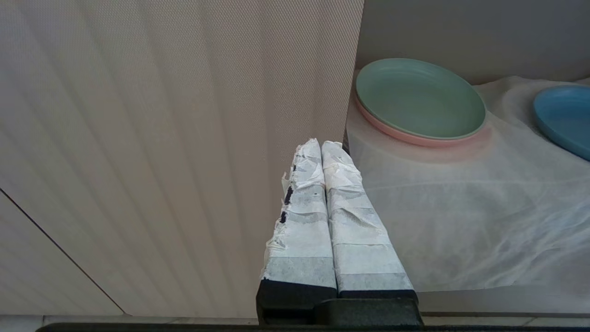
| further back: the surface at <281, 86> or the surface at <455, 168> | surface at <455, 168> |
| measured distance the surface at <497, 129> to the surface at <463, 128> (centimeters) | 6 |
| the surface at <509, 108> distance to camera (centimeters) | 50 |
